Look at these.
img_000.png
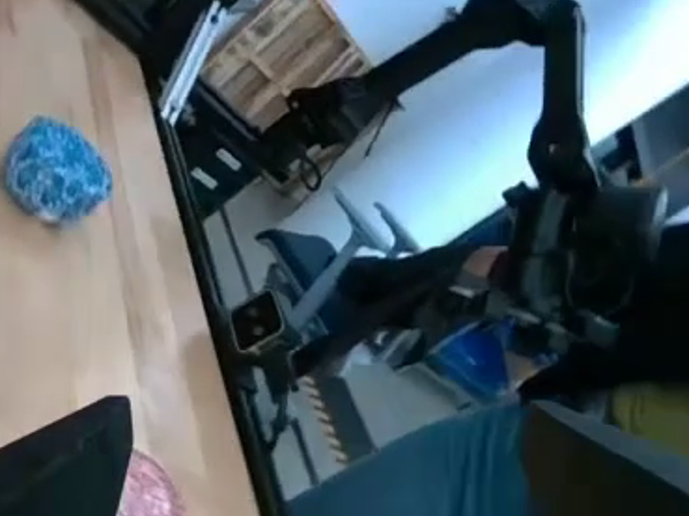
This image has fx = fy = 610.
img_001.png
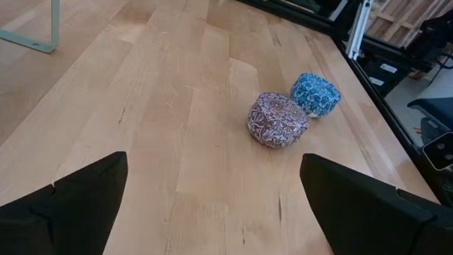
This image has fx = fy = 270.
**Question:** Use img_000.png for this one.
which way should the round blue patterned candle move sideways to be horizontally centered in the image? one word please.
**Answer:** Right

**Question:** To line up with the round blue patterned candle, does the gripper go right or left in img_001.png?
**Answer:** Right

